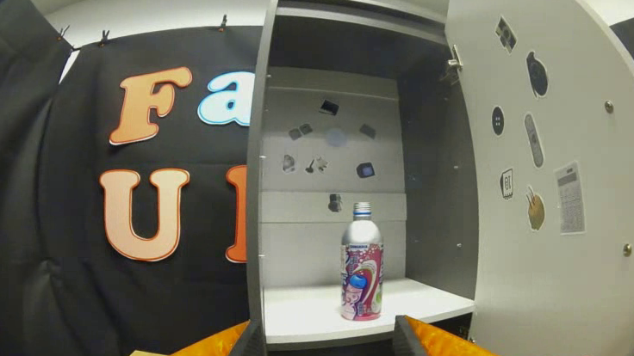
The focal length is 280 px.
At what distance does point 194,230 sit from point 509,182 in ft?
2.342

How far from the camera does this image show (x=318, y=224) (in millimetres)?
597

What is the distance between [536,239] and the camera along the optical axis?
0.873 feet

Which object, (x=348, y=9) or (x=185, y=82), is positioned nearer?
(x=348, y=9)

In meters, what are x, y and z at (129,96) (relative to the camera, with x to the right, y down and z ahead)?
(-0.617, -0.319, 0.724)

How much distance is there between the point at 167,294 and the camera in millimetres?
625

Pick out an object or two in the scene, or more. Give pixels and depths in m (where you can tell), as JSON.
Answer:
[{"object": "white shelf", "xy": [308, 316], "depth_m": 0.373}, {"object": "bottle", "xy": [362, 264], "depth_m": 0.355}, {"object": "cabinet door", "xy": [571, 144]}]

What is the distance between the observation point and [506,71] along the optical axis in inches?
12.63

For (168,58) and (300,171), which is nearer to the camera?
(300,171)

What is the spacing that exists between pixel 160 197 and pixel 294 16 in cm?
60.5

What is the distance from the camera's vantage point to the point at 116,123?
0.700 m

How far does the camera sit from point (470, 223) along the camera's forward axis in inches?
16.27

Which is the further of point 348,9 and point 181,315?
point 181,315

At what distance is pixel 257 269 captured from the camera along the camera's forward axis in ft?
0.957

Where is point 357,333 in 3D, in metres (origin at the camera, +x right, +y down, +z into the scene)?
(0.053, 0.231, 0.306)

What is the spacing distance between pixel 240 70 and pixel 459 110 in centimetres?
67.4

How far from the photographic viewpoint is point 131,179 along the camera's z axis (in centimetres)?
66.6

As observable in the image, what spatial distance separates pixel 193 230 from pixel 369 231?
0.509m
